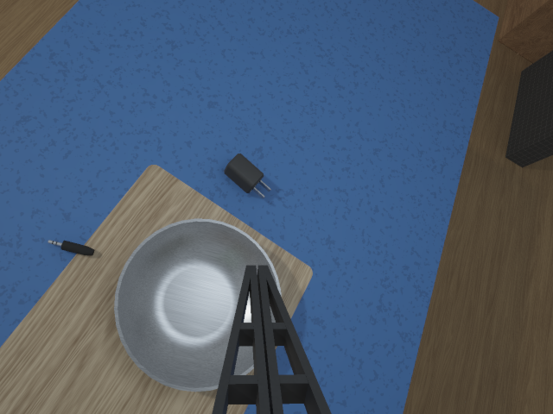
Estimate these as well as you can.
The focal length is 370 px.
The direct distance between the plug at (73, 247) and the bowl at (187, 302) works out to 127 mm.
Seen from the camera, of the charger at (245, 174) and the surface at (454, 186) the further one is the surface at (454, 186).
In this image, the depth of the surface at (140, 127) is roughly 424 mm.
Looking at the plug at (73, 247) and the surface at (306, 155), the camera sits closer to the plug at (73, 247).
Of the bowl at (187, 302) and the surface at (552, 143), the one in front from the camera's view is the bowl at (187, 302).
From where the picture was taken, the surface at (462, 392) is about 1282 mm away.
